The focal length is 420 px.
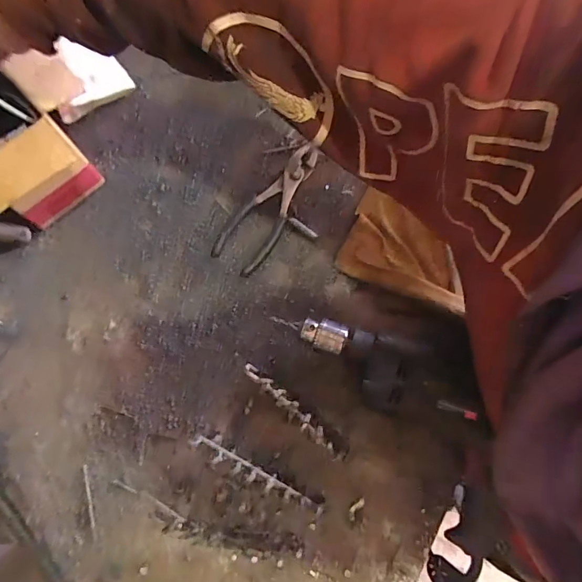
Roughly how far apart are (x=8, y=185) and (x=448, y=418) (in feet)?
1.683

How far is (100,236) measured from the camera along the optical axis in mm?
562

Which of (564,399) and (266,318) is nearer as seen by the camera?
(564,399)

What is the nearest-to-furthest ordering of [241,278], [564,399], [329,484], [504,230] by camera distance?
[564,399] → [504,230] → [329,484] → [241,278]

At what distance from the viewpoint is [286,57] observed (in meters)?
0.321

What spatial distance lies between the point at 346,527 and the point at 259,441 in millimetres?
133

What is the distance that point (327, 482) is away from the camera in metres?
0.476

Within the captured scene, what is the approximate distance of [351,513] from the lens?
18.31 inches

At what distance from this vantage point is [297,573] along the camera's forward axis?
44.6cm

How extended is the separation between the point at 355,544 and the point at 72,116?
66.0 cm

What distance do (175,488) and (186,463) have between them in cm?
2.8

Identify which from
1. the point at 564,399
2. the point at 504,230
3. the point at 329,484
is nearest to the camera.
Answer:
the point at 564,399

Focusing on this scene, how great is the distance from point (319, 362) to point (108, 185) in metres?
0.372

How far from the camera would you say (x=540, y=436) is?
25.6cm

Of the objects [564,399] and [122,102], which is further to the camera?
[122,102]

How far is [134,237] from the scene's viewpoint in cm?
57.1

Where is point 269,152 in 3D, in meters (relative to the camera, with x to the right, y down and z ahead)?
(-0.029, -0.190, 0.571)

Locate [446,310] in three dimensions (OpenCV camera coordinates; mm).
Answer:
(184, 23, 493)

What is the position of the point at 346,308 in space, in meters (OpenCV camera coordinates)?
(0.071, 0.022, 0.536)

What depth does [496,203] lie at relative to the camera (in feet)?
0.899

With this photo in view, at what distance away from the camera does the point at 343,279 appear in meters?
0.538

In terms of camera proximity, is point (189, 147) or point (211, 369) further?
point (189, 147)

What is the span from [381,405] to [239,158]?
1.217 feet
